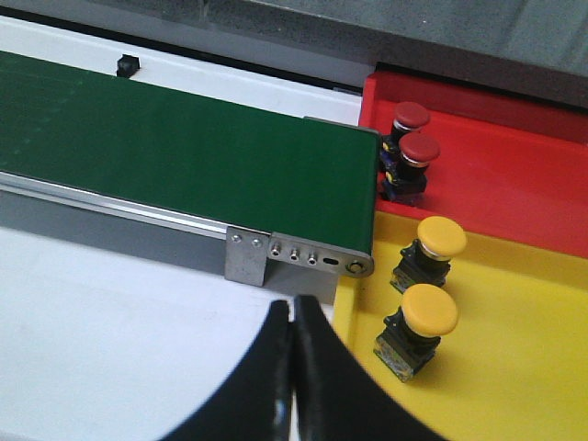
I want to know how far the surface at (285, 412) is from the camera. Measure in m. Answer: 0.068m
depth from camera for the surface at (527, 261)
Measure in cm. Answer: 41.8cm
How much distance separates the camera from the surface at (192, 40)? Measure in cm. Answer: 60.2cm
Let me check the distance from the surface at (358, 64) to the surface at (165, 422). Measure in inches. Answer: 18.1in
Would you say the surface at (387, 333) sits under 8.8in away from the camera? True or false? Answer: false
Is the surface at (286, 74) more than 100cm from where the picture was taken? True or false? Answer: false
